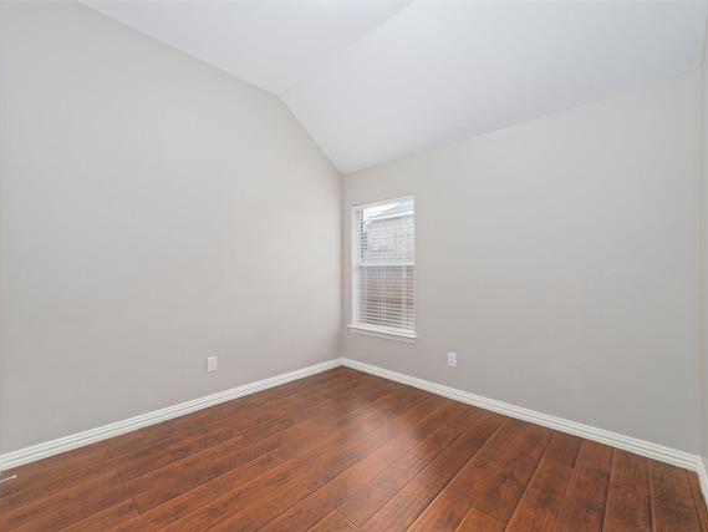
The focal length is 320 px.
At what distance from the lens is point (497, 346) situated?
2718mm

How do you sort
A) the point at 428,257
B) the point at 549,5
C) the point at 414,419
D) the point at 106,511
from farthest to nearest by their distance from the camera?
the point at 428,257, the point at 414,419, the point at 549,5, the point at 106,511

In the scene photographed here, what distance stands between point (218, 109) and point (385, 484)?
3158mm

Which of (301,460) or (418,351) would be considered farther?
(418,351)

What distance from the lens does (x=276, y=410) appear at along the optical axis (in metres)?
2.70

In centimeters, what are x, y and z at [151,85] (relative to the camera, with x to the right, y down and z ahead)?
(-159, -141, 247)

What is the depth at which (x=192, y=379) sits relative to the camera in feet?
8.77

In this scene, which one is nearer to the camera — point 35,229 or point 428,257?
point 35,229

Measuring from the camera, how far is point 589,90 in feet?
7.34

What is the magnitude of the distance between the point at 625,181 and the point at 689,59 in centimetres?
71

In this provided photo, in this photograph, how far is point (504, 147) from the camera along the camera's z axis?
2685 millimetres

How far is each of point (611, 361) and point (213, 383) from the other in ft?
10.1

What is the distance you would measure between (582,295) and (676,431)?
921 millimetres

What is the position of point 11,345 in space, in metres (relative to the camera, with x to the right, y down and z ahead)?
(-2.08, 0.48, 1.89)

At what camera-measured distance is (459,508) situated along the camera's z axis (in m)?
1.62

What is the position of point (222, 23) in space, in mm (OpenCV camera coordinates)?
(-992, -1820, 2374)

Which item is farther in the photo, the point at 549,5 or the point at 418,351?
the point at 418,351

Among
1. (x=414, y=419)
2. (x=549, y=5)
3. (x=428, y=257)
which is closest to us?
(x=549, y=5)

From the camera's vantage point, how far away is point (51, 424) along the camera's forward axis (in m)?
2.03

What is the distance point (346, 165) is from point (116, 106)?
7.30 ft

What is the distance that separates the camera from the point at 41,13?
200cm

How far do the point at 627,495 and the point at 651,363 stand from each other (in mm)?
813

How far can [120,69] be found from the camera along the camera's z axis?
2317mm
